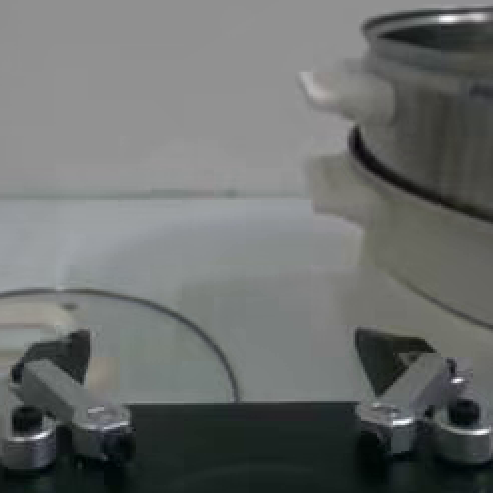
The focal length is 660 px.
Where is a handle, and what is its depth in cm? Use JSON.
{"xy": [347, 91], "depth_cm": 35.3}
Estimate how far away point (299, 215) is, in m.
0.688
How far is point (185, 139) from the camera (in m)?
0.721
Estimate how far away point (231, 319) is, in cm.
50.7
